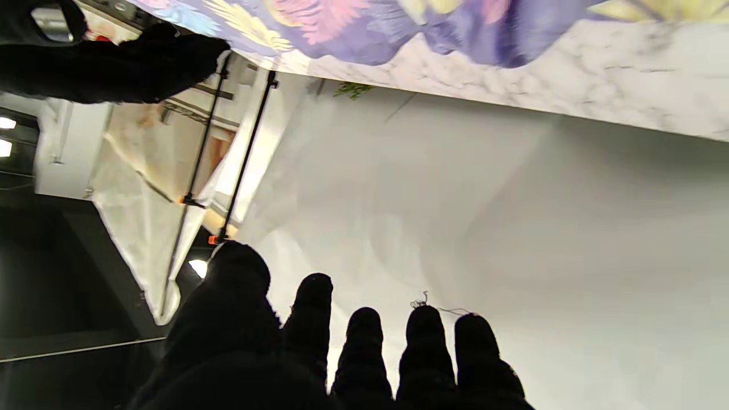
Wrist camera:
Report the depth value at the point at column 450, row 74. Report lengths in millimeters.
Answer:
~445 mm
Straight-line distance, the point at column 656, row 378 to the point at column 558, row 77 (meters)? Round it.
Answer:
~0.37 m
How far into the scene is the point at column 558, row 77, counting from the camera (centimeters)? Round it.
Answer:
~35 cm
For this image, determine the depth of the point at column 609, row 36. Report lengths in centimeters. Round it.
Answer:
~25 cm
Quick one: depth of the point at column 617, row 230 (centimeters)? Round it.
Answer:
~39 cm
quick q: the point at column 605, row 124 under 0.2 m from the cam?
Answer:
no
